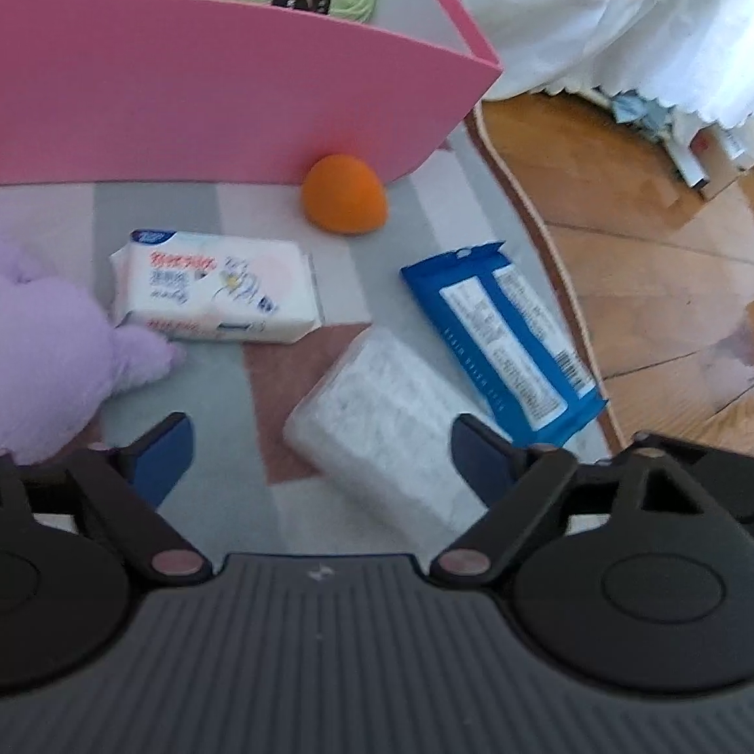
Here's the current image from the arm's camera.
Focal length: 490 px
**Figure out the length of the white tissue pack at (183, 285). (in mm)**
85

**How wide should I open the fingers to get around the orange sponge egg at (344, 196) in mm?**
44

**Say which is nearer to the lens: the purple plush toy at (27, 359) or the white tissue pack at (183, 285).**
purple plush toy

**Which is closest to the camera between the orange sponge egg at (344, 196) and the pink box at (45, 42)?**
pink box

